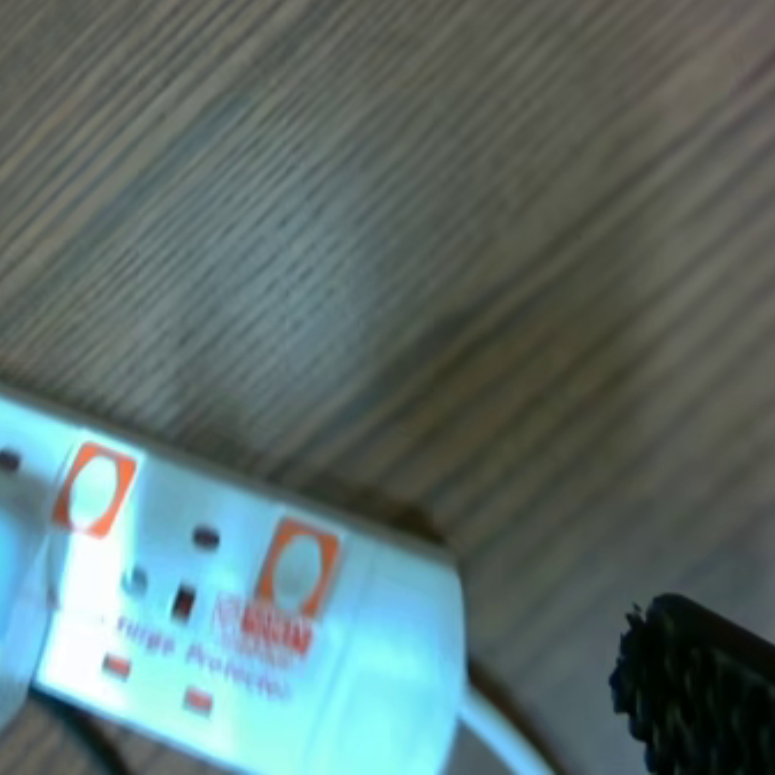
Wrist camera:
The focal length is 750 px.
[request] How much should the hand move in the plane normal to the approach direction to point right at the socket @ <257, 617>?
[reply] 0.6 cm to the left / 5.9 cm down
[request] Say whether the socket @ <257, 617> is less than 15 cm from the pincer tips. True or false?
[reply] True
